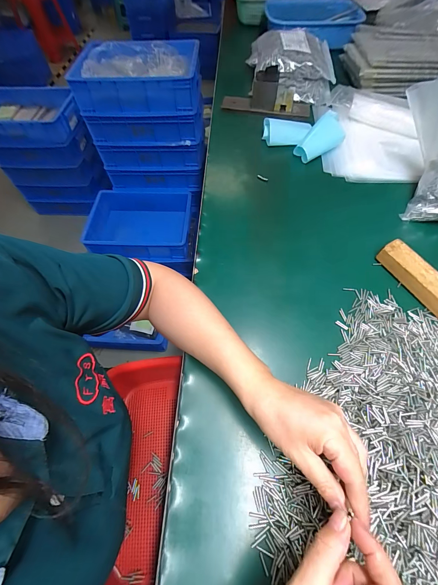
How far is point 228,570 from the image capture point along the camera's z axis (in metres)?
0.249

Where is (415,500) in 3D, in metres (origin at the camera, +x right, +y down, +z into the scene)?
(0.190, 0.201, 0.258)

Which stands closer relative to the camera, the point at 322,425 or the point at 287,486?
the point at 322,425

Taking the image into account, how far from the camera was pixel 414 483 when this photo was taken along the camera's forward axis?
0.874 feet

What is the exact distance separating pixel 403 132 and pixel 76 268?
697 millimetres

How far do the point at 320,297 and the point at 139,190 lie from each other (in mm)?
1035

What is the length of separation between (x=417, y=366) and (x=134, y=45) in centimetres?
128.9

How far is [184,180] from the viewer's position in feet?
3.703

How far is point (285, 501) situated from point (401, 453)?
5.20 inches

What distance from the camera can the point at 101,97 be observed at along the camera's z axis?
0.879m

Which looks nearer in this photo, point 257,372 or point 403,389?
point 257,372

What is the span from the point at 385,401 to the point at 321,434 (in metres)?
0.141

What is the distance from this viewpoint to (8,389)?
17.1 cm

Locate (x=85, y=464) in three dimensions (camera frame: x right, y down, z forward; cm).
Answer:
(-11.5, 14.8, 23.0)

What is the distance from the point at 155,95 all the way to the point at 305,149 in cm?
60.6

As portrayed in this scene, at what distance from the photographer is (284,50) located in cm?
63.8

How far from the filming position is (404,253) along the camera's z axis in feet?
1.332

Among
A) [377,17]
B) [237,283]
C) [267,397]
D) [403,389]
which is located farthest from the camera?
[377,17]

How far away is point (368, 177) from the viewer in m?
0.535

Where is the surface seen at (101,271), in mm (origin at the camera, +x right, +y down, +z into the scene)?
(-131, -23, 297)

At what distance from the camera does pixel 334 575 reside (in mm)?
188

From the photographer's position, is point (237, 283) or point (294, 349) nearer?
point (294, 349)

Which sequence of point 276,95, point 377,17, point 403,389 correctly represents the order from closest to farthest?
point 403,389, point 276,95, point 377,17
